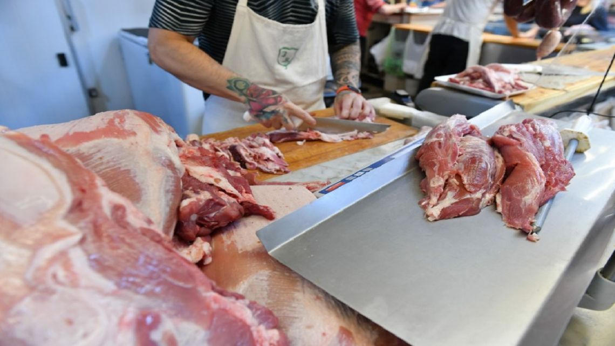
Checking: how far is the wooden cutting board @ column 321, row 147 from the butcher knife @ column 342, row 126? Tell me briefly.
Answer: Around 11.1 cm.
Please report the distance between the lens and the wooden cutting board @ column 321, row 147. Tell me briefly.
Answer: 108.4 cm, roughly.
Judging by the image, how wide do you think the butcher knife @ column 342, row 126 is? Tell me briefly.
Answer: Around 3.3 cm across.
